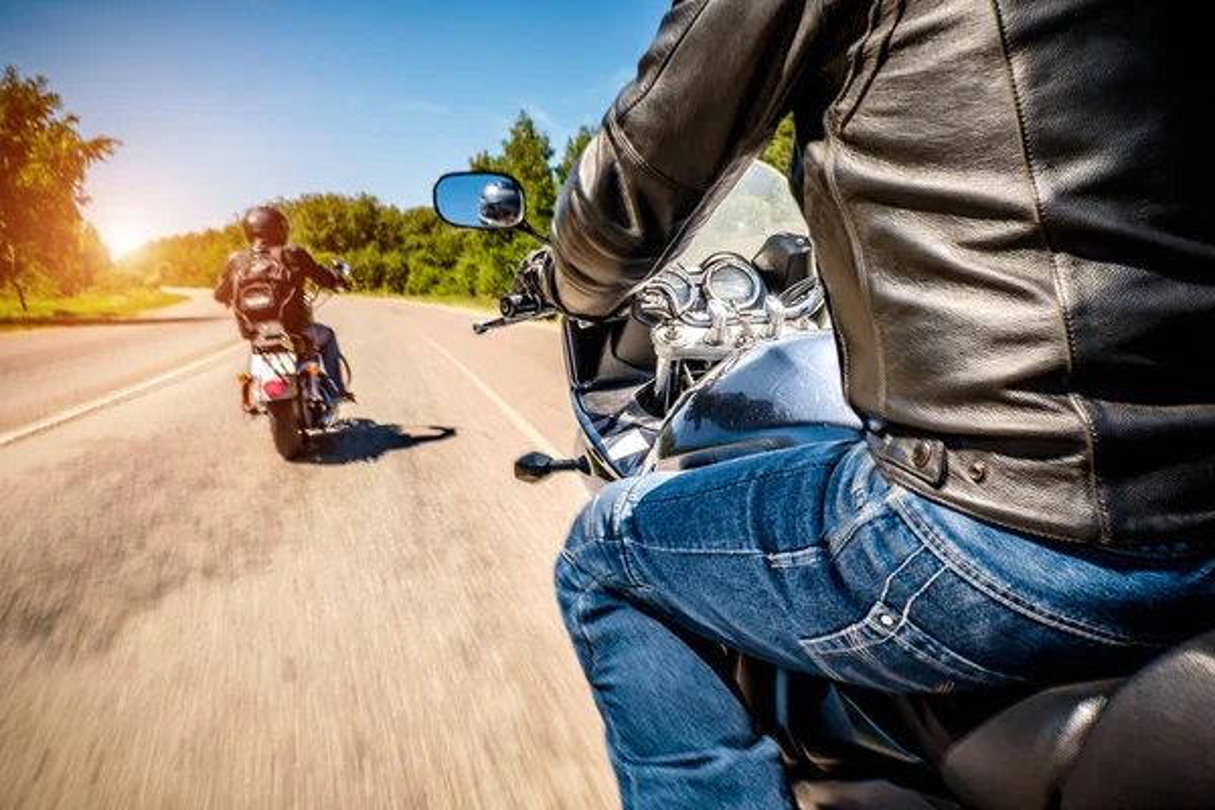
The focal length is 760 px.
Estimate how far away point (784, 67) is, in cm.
70.9
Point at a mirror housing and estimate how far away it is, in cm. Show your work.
Position in the image: (480, 201)
Opposite edges: (434, 193), (525, 207)
Apparent span = √((525 − 434)² + (207 − 193)²) = 92 px
Actual span ≈ 16.1 cm
Depth = focal length × actual span ÷ apparent span = 760 × 16.1 ÷ 92 = 133.0 cm
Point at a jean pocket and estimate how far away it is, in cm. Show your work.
Position in the image: (898, 657)
Opposite edges: (802, 640), (1025, 681)
Apparent span = √((1025 − 802)² + (681 − 640)²) = 227 px
Actual span ≈ 21.1 cm
Depth = focal length × actual span ÷ apparent span = 760 × 21.1 ÷ 227 = 70.6 cm
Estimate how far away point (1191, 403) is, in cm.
61.9
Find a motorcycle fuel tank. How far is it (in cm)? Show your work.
Position in the image: (760, 403)
Opposite edges: (655, 446), (839, 373)
Apparent span = √((839 − 655)² + (446 − 373)²) = 198 px
Actual span ≈ 27.6 cm
Depth = focal length × actual span ÷ apparent span = 760 × 27.6 ÷ 198 = 105.9 cm
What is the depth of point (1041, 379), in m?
0.626
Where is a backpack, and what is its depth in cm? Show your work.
Position in the image: (262, 290)
Opposite edges: (250, 333), (274, 248)
Apparent span = √((274 − 250)² + (333 − 248)²) = 88 px
Actual span ≈ 36.4 cm
Depth = focal length × actual span ÷ apparent span = 760 × 36.4 ÷ 88 = 314.4 cm
